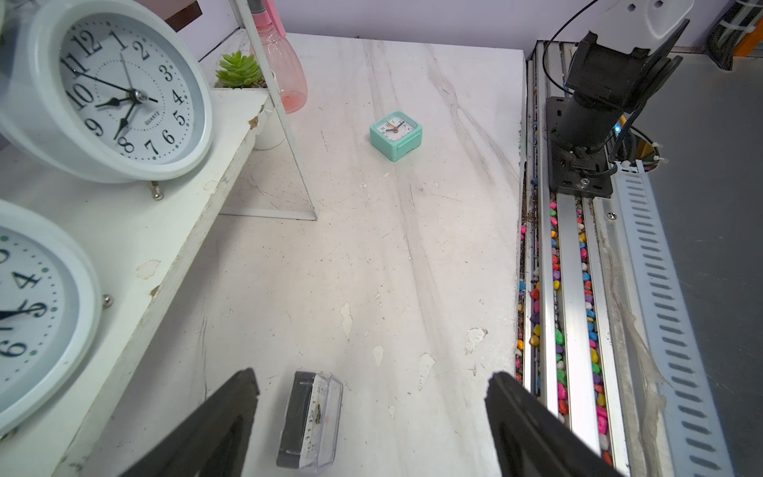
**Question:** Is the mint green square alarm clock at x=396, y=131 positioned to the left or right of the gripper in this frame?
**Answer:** right

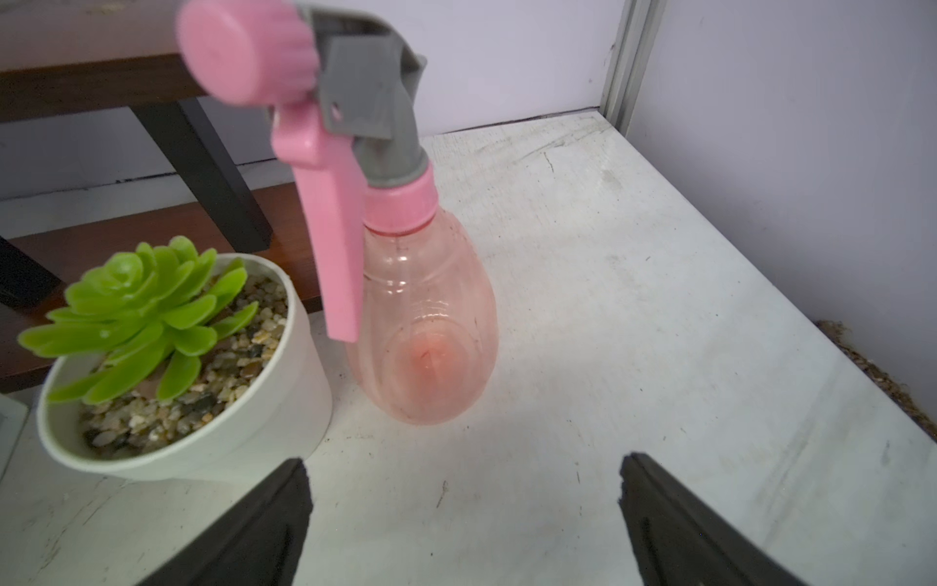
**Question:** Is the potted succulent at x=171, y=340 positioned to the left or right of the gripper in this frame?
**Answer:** left

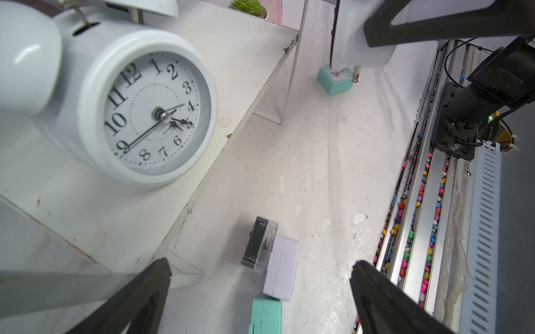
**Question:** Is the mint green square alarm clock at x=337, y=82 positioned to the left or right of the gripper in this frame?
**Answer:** right

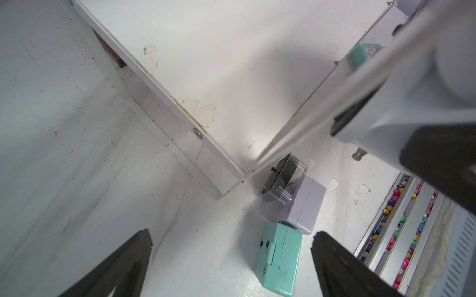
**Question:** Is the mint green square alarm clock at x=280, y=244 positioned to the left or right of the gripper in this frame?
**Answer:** right

